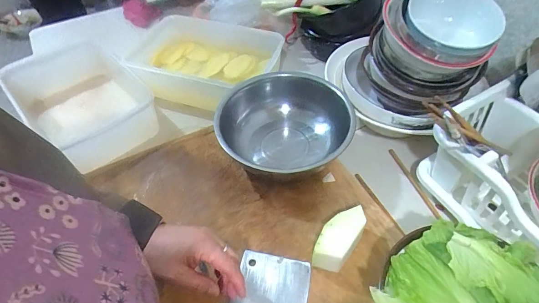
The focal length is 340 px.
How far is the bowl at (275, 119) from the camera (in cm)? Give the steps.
Opposite edges: (213, 125), (355, 125)
True span: about 26.5 cm
Apparent span = 355 - 213 = 142 px
Distance = focal length * true span / apparent span = 340 * 26.5 / 142 = 63.5 cm
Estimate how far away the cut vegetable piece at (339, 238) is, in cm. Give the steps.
Opposite edges: (358, 205), (325, 270)
True span: about 10.5 cm
Apparent span = sqrt((358 - 325)^2 + (270 - 205)^2) = 73 px
Distance = focal length * true span / apparent span = 340 * 10.5 / 73 = 48.9 cm
